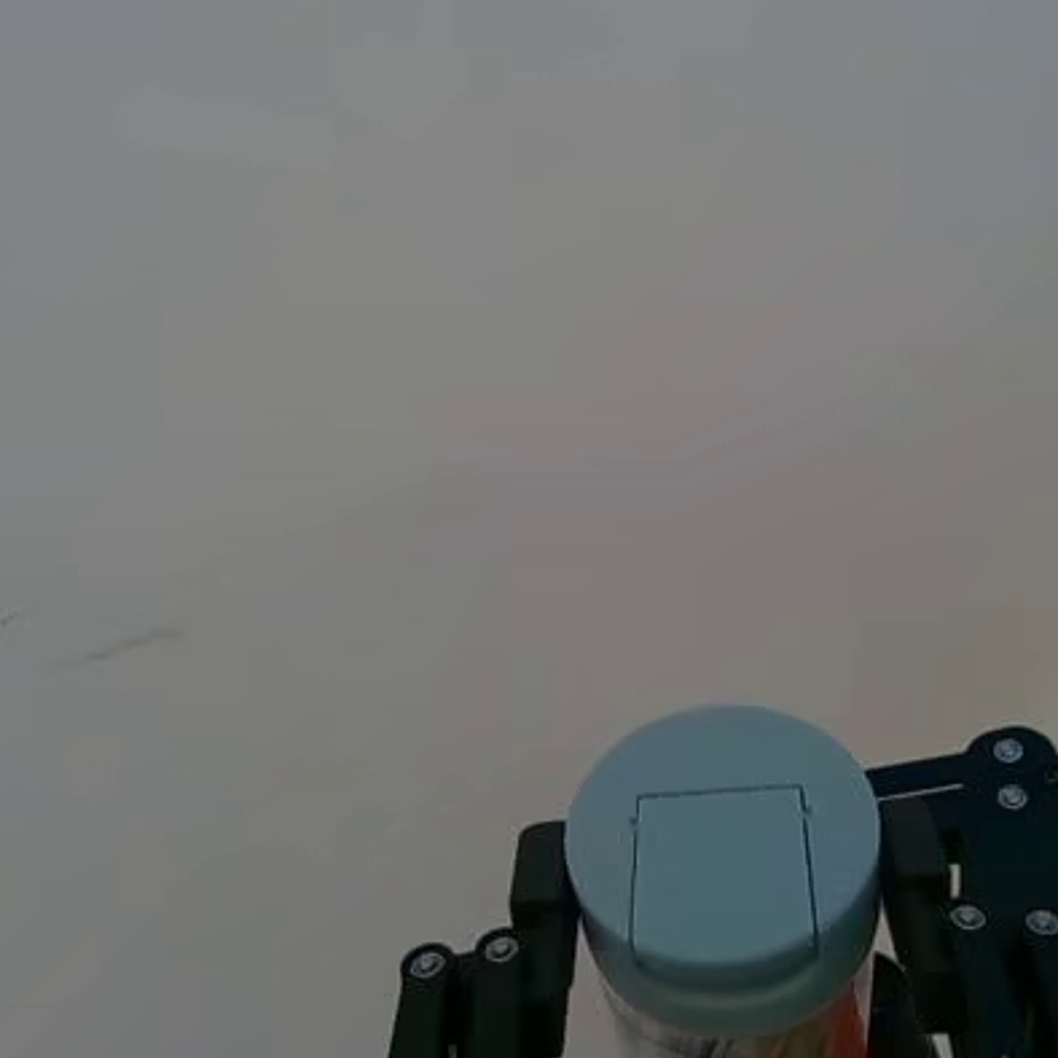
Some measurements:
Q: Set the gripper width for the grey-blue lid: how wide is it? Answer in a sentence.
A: It measures about 4.9 centimeters.
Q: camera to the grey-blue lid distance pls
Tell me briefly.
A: About 17.6 centimeters from the camera.
